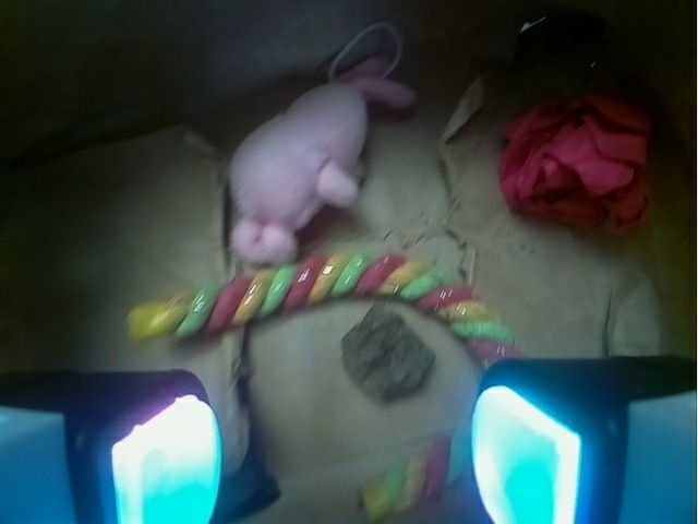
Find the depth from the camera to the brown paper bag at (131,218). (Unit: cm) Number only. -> 15.5
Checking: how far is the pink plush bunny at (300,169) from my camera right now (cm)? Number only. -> 12.8
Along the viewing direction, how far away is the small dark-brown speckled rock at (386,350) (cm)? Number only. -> 13.5
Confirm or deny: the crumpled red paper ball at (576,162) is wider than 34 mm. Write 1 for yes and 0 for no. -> 1
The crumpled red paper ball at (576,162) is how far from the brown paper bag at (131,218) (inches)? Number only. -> 6.9
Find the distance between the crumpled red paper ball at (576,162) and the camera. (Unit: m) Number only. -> 0.116
